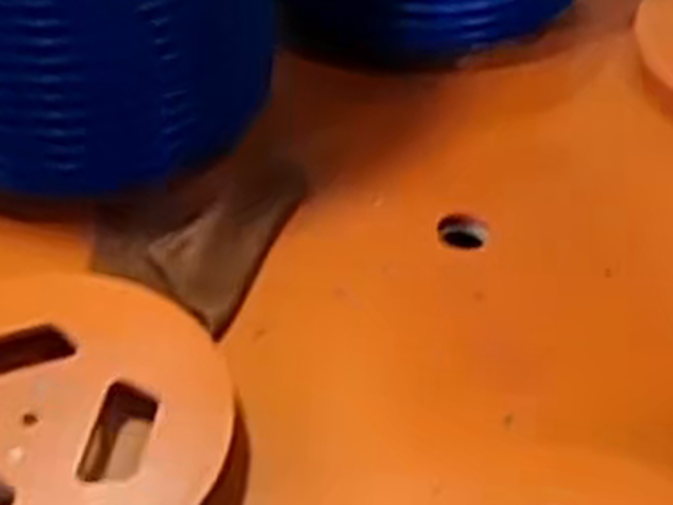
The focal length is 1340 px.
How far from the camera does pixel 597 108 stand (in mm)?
1187

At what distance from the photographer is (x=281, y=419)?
97.0cm

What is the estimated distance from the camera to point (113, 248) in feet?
3.464

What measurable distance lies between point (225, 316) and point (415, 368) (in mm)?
150

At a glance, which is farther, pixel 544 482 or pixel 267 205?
pixel 267 205

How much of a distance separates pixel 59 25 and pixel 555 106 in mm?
465

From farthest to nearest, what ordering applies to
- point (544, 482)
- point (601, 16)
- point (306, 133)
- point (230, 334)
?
1. point (601, 16)
2. point (306, 133)
3. point (230, 334)
4. point (544, 482)

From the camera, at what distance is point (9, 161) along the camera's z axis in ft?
3.542

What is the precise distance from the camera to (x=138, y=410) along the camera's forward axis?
947 mm

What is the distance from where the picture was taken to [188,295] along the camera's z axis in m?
1.028

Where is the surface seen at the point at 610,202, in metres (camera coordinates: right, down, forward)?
(0.229, -0.042, 1.124)

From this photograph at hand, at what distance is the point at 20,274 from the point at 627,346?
1.545 feet

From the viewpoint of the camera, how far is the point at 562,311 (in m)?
1.050

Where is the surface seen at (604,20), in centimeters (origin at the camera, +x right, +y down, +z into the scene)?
(26.6, -23.0, 132.4)

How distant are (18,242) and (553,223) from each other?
17.25 inches

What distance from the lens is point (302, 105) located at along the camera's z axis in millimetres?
1135

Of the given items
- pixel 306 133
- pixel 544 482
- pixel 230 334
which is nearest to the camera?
pixel 544 482

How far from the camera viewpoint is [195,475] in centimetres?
89.4

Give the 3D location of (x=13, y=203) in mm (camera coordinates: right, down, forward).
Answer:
(-268, -40, 1104)

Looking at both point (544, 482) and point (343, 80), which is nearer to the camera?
point (544, 482)

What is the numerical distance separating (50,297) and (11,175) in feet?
0.455

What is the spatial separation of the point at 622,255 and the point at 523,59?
28.8cm

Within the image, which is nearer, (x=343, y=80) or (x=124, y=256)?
(x=124, y=256)
